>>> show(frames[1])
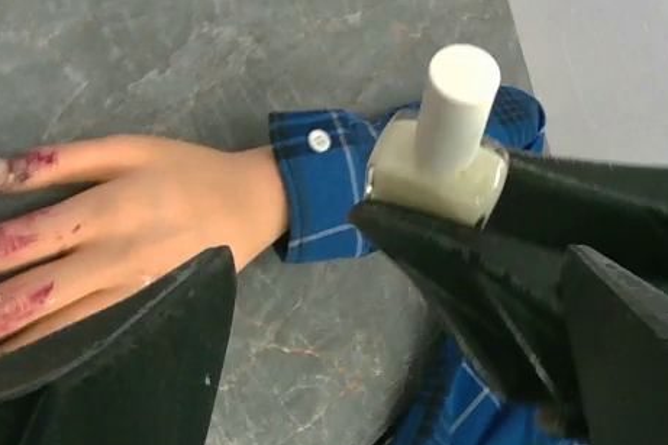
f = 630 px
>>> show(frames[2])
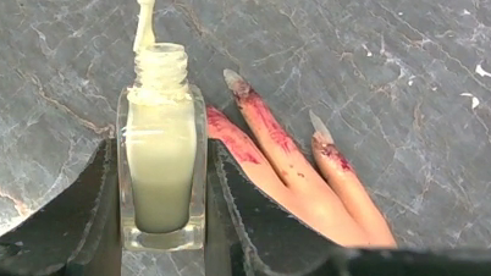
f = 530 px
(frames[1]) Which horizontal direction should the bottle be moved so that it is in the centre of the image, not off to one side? left
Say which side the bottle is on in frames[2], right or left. left
